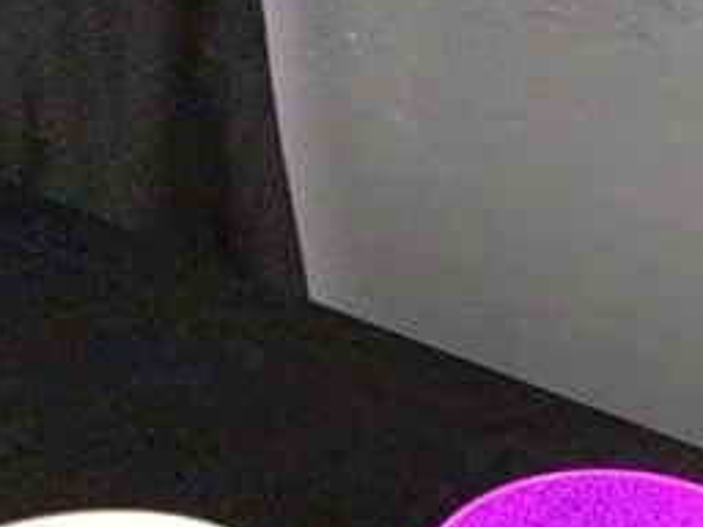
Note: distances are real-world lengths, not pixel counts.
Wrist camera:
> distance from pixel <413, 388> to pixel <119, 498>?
Straight line: 142 mm.
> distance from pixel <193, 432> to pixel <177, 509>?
Straight line: 55 mm.
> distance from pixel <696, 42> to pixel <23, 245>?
Straight line: 462 mm.
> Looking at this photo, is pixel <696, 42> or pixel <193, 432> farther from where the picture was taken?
That's pixel <696, 42>.
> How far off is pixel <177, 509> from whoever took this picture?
Maybe 462 mm.
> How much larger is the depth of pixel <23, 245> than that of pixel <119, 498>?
247 mm behind.
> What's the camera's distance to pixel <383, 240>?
That's 997 mm.
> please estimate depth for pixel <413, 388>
526 mm from the camera.
